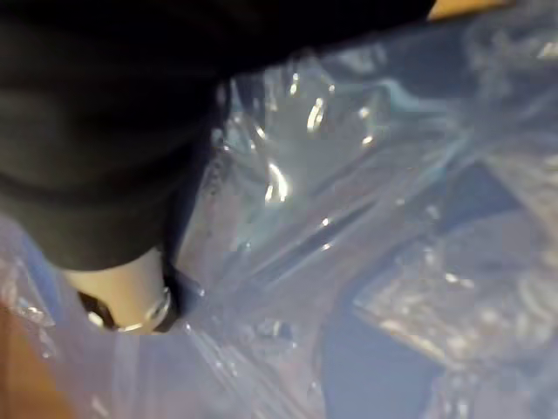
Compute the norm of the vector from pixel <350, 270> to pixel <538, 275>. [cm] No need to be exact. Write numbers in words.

Ten centimetres

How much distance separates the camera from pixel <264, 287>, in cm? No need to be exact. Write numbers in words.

Twenty-one centimetres

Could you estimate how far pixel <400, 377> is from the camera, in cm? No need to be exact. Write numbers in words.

Eighteen centimetres

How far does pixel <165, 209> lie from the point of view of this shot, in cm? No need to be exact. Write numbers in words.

Seventeen centimetres

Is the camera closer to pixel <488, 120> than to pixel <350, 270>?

Yes

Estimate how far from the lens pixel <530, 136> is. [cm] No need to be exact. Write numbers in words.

Thirteen centimetres

